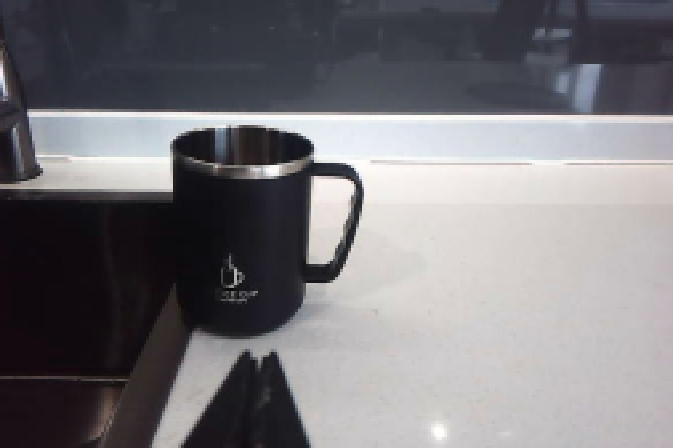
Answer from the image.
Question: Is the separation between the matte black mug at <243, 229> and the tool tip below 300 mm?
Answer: yes

